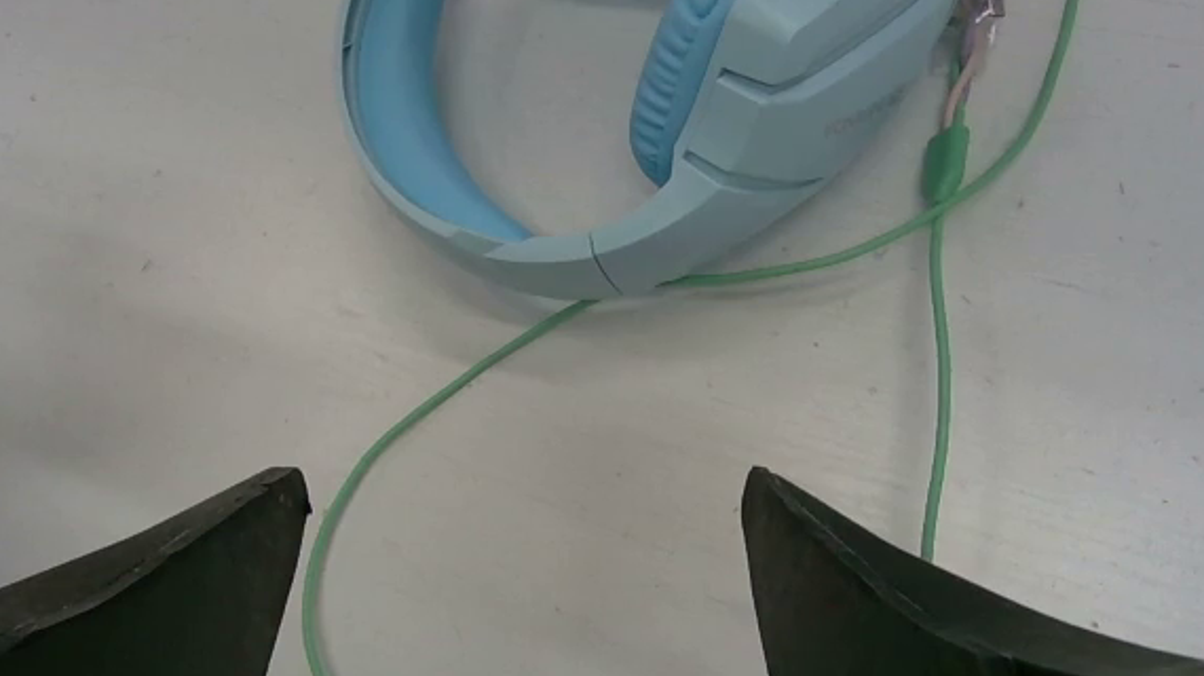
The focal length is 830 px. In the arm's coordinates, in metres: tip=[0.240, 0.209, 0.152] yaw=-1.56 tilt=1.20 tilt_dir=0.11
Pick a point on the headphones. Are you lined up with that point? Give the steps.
Headphones: at (725, 72)
Where the gripper would land, going straight down: (643, 568)
Gap right in the image ≈ 0.040 m
Gap up in the image ≈ 0.122 m
Image right, in the arm's axes = (cos(yaw), sin(yaw)) = (cos(-1.56), sin(-1.56)) = (0.011, -1.000)
Image up, in the arm's axes = (-sin(yaw), cos(yaw)) = (1.000, 0.011)
Move = gap right × image right + gap up × image up = 0.040 × (0.011, -1.000) + 0.122 × (1.000, 0.011) = (0.122, -0.039) m
Target = tip + move = (0.240, 0.209) + (0.122, -0.039) = (0.362, 0.170) m
Length of the move = √(0.122² + (-0.039)²) = 0.128 m
Lined up (within 0.02 m)? 0.128 ≥ 0.02, so no
